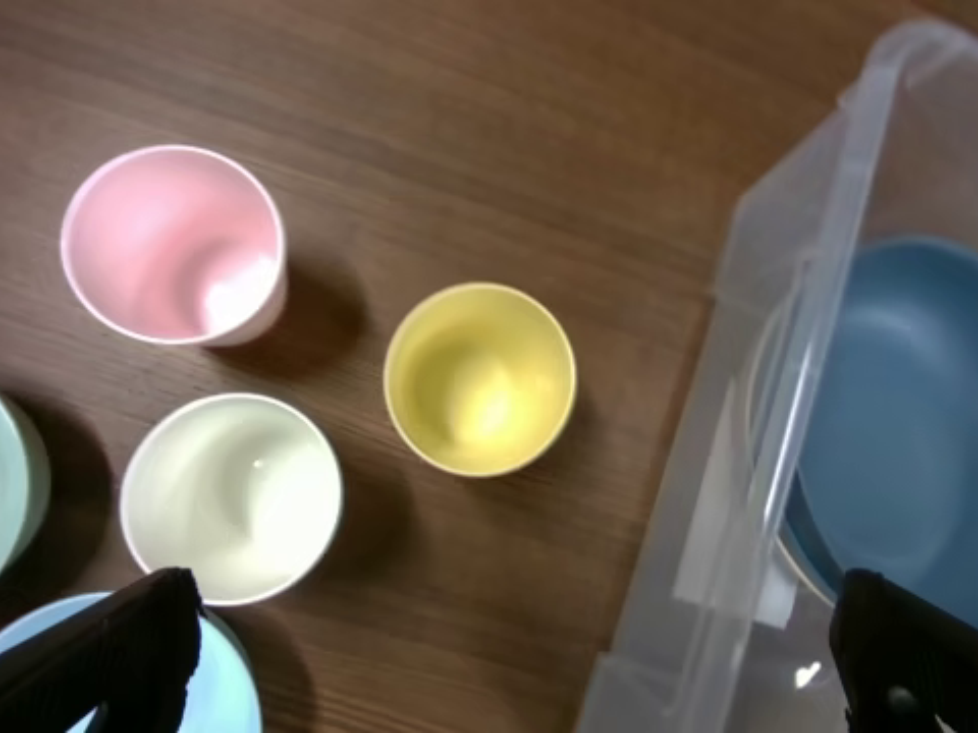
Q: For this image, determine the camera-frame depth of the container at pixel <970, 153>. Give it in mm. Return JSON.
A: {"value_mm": 301}
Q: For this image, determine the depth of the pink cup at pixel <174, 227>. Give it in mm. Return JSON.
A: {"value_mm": 300}
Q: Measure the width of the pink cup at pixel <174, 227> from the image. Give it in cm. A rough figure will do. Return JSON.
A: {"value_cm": 9}
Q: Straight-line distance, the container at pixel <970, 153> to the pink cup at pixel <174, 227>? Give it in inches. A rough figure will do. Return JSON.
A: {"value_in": 14}
